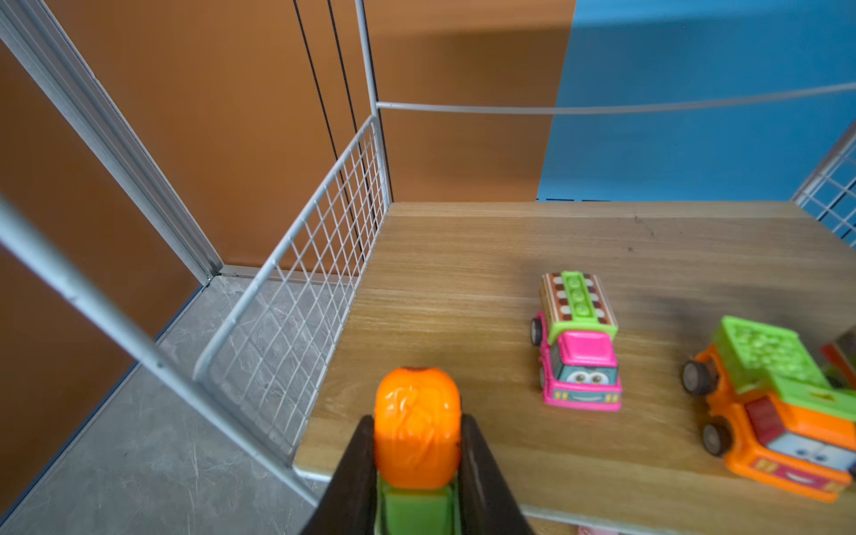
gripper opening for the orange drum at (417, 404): 2.4 cm
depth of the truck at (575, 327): 12.5 cm
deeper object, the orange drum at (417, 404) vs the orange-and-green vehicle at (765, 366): The orange-and-green vehicle
